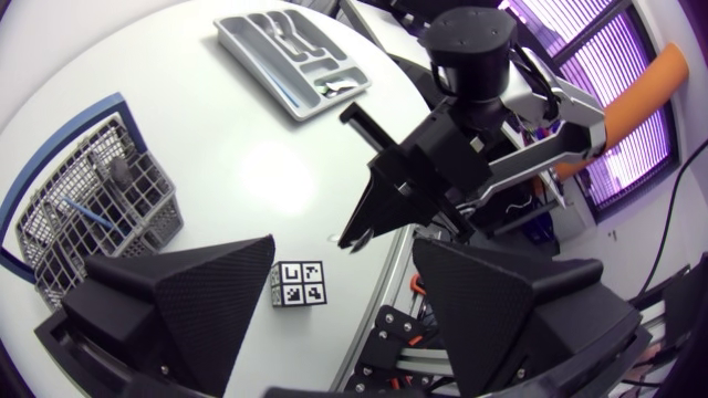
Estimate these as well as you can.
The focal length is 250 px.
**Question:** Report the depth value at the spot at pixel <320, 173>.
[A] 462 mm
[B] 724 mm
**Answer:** [A]

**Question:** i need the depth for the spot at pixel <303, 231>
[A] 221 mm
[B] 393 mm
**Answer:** [B]

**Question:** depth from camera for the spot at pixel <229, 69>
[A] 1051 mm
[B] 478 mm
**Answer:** [B]

